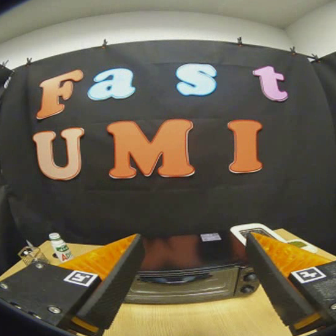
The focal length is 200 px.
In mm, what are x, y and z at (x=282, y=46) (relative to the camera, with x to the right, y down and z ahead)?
(886, -1158, 1142)

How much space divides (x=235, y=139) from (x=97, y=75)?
791mm

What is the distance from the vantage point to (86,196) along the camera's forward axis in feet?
3.022

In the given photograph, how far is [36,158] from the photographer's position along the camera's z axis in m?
0.926

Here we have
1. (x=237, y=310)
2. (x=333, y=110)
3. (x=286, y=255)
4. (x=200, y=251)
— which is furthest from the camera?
(x=333, y=110)

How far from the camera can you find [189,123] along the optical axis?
34.66 inches

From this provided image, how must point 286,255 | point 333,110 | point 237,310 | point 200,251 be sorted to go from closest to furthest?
point 286,255, point 237,310, point 200,251, point 333,110

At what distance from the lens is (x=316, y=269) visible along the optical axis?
0.063m

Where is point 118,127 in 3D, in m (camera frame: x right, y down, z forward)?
(-0.234, -0.210, 0.893)

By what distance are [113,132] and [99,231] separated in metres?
0.558

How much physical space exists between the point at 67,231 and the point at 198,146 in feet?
2.799

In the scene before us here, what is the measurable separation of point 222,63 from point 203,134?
1.483ft

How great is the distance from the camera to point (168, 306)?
41.6 centimetres

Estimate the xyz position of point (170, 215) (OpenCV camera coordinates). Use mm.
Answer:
(9, 251, 905)

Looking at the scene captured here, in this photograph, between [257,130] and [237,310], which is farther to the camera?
[257,130]

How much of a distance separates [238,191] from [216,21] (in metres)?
1.493

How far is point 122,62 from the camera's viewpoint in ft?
2.893

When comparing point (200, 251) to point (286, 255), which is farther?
point (200, 251)

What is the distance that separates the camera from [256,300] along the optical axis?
0.382 meters

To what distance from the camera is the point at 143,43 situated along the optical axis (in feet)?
2.869

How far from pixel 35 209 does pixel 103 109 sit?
74.5 cm

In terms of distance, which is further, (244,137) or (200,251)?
(244,137)

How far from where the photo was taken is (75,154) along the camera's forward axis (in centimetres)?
91.0
